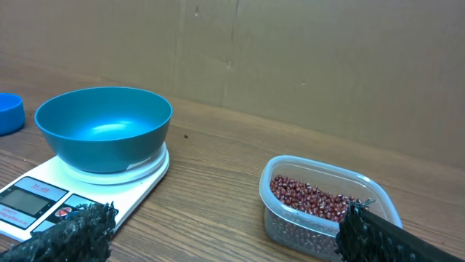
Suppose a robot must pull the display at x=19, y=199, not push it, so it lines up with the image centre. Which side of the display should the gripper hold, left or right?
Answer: right
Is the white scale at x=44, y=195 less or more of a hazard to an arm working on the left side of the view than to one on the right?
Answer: more
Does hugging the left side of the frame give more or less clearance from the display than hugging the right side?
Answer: less
